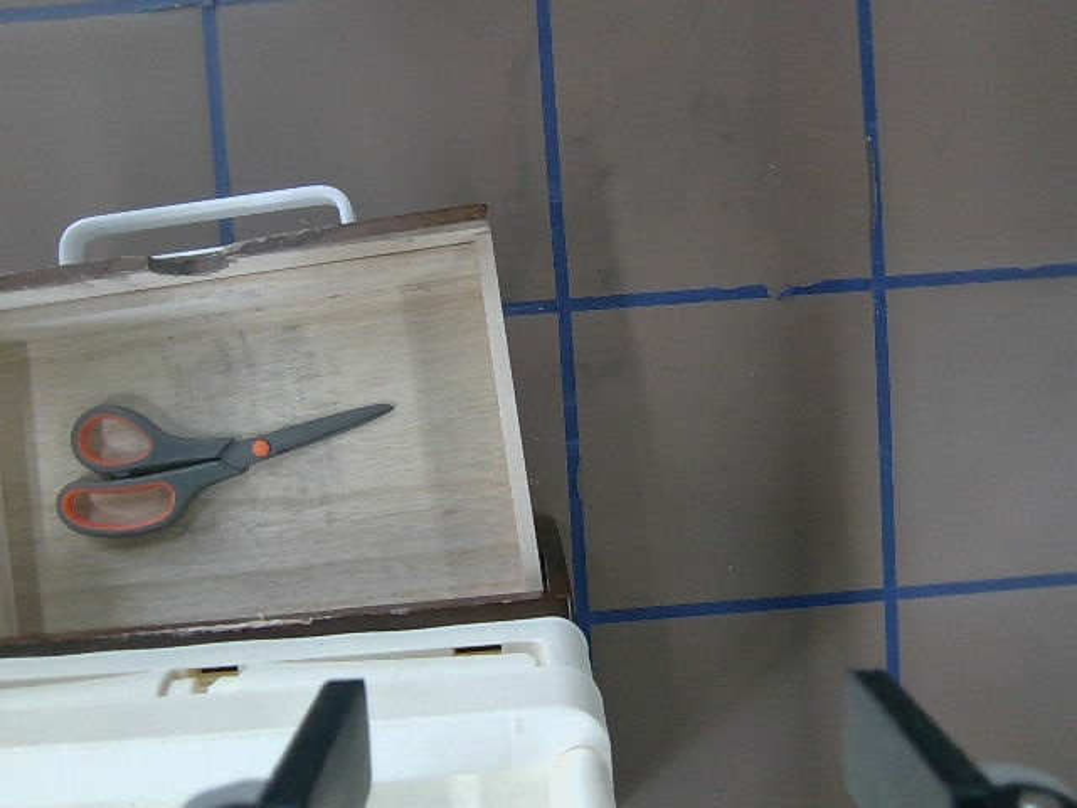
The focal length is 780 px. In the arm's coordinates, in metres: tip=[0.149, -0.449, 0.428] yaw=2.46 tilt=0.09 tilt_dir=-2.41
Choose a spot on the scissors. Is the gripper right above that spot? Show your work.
Scissors: pixel (155, 470)
Spot straight below the gripper: (552, 477)
Offset right in the picture ≈ -0.237 m
Offset up in the picture ≈ 0.020 m
Picture right, in the arm's axes = (cos(yaw), sin(yaw)) = (cos(2.46), sin(2.46)) = (-0.777, 0.630)
Picture up, in the arm's axes = (-sin(yaw), cos(yaw)) = (-0.630, -0.777)
Move = offset right · picture right + offset up · picture up = -0.237 · (-0.777, 0.630) + 0.020 · (-0.630, -0.777) = (0.172, -0.165) m
Target = tip + move = (0.149, -0.449) + (0.172, -0.165) = (0.321, -0.614) m
Distance to move = √(0.172² + (-0.165)²) = 0.238 m
Lined up (within 0.02 m)? 0.238 ≥ 0.02, so no
